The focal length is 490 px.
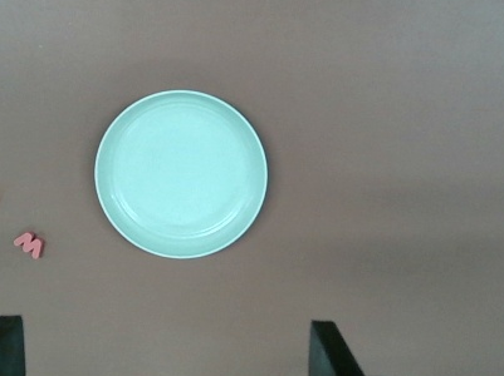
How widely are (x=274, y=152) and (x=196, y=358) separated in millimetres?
288

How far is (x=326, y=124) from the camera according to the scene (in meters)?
0.579

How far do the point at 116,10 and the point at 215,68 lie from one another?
13.1 centimetres

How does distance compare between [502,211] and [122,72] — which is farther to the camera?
[502,211]

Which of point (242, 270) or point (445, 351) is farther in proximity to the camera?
point (445, 351)

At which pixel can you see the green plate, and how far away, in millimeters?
(181, 173), 575 millimeters

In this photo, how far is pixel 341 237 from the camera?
613 mm

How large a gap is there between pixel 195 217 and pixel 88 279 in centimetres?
15.9

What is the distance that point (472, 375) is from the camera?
2.195ft

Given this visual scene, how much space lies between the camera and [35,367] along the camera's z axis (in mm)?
629

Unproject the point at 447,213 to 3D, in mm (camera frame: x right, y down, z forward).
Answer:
(235, 30, 615)

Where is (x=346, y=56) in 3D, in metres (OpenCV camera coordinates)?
(0.107, -0.151, 0.561)

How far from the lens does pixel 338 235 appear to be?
2.007ft

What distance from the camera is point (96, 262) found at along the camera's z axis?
59.9 centimetres

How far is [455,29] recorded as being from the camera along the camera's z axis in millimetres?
563

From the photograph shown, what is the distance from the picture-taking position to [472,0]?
55.7 centimetres

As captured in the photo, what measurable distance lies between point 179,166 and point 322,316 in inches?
10.38
